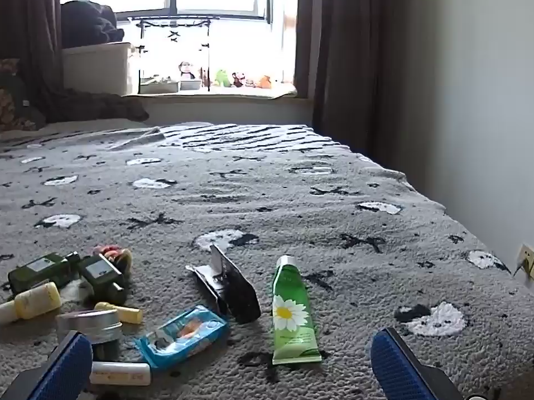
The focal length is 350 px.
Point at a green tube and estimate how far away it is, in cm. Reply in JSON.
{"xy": [292, 313], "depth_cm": 35.7}
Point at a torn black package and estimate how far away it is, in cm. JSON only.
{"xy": [230, 288], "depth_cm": 38.4}
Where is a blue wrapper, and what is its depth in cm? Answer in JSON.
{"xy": [182, 335], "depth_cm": 32.4}
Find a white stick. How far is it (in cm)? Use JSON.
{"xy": [121, 372], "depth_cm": 26.7}
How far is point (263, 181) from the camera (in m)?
0.766
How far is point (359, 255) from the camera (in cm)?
49.4
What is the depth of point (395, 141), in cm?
181.3
